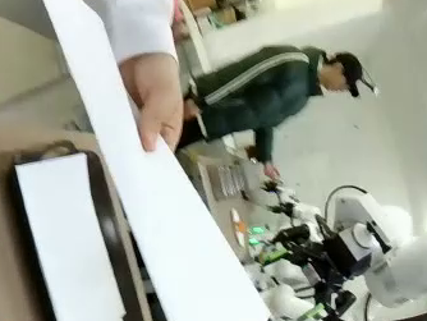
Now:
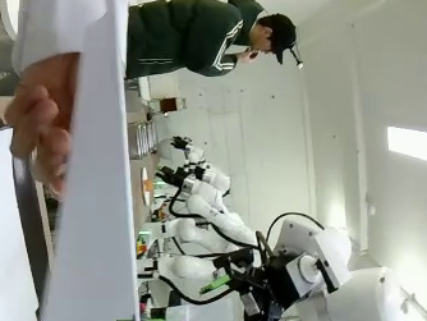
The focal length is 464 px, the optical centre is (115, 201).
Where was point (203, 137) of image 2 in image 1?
[294, 179]
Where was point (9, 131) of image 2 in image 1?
[83, 157]
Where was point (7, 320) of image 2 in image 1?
[93, 318]
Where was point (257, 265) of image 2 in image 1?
[315, 240]
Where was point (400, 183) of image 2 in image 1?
out of view
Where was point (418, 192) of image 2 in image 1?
out of view
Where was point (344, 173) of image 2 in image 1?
out of view
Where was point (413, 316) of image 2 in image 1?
out of view
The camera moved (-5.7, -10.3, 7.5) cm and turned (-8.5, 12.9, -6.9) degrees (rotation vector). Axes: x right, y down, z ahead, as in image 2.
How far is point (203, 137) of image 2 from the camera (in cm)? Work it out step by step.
Match in image 1: (294, 179)
Lens distortion: too large to triangulate
Depth ≈ 459.5 cm
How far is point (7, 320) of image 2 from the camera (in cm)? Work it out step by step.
Match in image 1: (93, 318)
Lens distortion: too large to triangulate
Depth ≈ 62.3 cm
